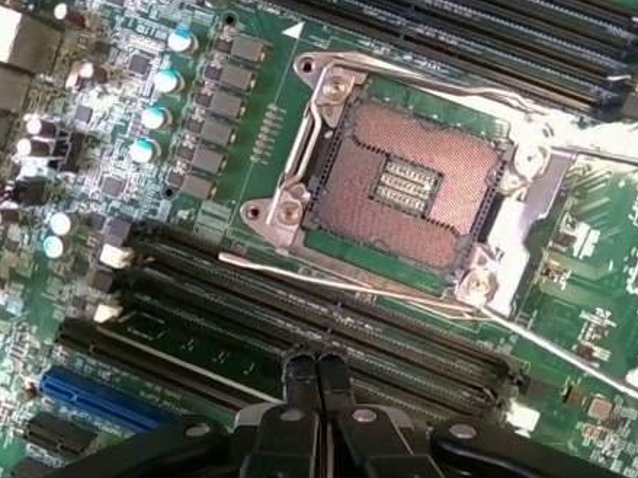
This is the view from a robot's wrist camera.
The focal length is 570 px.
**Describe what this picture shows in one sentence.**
A black gripper is held over a green computer motherboard with an open processor socket, long dark memory slots and a blue slot at the lower left.

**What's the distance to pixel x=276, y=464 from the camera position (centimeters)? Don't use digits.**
nine centimetres

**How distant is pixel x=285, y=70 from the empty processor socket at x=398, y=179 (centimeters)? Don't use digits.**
six centimetres

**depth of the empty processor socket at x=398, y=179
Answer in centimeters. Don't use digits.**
twenty centimetres

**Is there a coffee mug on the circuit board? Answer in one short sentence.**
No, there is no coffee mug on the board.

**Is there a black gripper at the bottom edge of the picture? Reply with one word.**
Yes

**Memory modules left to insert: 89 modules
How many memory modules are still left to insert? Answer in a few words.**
89 modules

